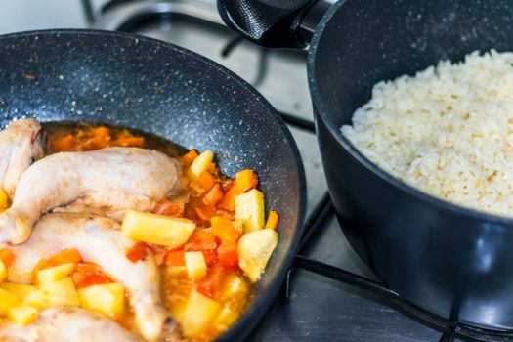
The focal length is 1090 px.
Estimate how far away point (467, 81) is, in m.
0.79
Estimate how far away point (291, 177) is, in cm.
67.7
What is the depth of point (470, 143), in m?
0.73
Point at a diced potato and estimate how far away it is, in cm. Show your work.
Pixel: (156, 229)
Endpoints: (122, 224), (192, 233)
Span in the image = sqrt((192 - 122)^2 + (233 - 224)^2) = 71 px
Real span ≈ 4.3 cm
Distance from the camera = focal length * real span / span in the image = 1090 * 4.3 / 71 = 66.0 cm
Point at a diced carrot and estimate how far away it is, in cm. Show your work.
Pixel: (65, 257)
Endpoints: (48, 260), (80, 255)
Span in the image = sqrt((80 - 48)^2 + (260 - 255)^2) = 32 px
Real span ≈ 2.0 cm
Distance from the camera = focal length * real span / span in the image = 1090 * 2.0 / 32 = 68.1 cm
